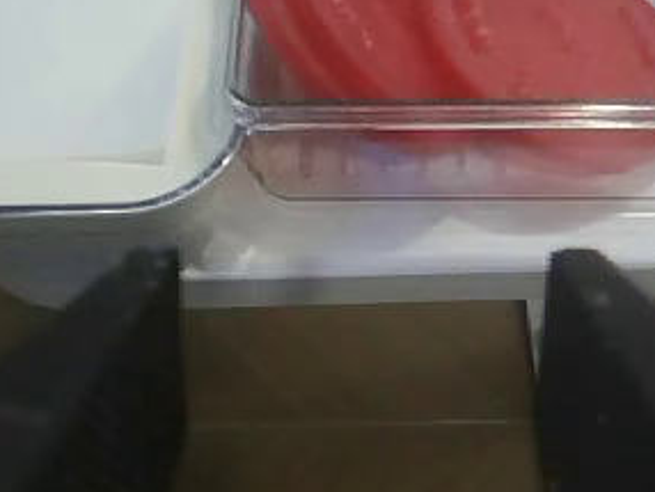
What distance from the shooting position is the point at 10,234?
290 mm

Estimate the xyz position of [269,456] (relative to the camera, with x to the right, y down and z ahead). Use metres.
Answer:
(-0.057, 0.206, 1.151)

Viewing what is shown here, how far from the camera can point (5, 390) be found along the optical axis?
0.089m

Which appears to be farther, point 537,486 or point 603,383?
point 537,486

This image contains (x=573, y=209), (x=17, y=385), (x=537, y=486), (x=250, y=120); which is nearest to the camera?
(x=17, y=385)

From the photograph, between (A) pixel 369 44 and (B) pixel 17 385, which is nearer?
(B) pixel 17 385

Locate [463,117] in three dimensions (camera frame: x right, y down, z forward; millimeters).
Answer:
(33, -30, 264)

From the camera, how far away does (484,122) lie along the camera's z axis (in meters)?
0.264

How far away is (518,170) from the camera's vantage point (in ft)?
0.972

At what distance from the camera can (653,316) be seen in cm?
10.1

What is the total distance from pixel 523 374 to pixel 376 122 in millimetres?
951

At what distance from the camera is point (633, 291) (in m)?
0.104

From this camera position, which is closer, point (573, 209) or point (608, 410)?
point (608, 410)

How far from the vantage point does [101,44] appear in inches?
13.32

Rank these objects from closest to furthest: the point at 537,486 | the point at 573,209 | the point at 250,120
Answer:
the point at 250,120 < the point at 573,209 < the point at 537,486

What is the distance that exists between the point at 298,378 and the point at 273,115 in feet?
3.080

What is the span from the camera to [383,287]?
306 mm

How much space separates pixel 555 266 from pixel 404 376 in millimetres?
1077

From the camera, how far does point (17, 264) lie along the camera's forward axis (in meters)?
0.306

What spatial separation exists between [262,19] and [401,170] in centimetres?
5.7

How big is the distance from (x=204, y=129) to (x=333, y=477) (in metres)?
0.859

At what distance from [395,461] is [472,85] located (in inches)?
35.31

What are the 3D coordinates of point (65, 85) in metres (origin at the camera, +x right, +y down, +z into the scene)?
(-0.078, -0.047, 0.331)
